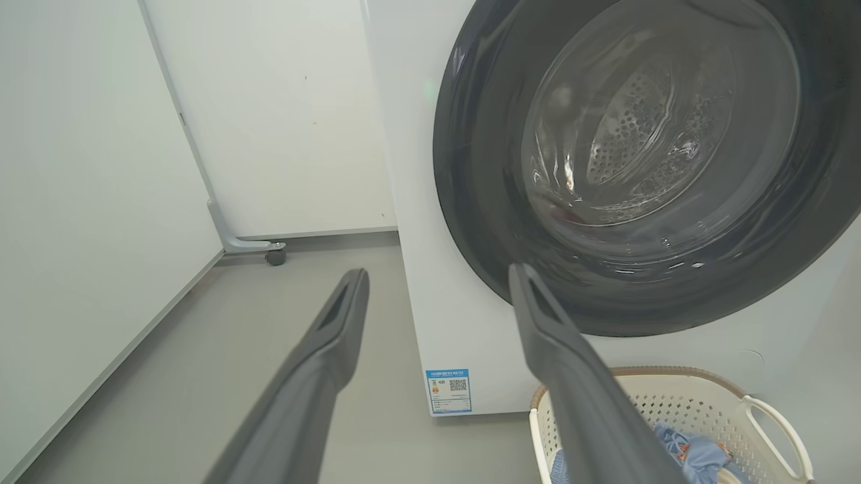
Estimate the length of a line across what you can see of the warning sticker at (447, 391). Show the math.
Real span: about 6.6 cm
Endpoints: (429, 392), (469, 390)
Apparent span = sqrt((469 - 429)^2 + (392 - 390)^2) = 40 px
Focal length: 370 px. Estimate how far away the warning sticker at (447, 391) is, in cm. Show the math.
Depth = focal length * real span / apparent span = 370 * 6.6 / 40 = 61.0 cm
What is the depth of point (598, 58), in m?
0.387
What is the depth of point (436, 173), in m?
0.393
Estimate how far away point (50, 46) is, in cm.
63.0
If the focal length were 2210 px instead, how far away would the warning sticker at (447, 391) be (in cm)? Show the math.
Depth = focal length * real span / apparent span = 2210 * 6.6 / 40 = 364.6 cm
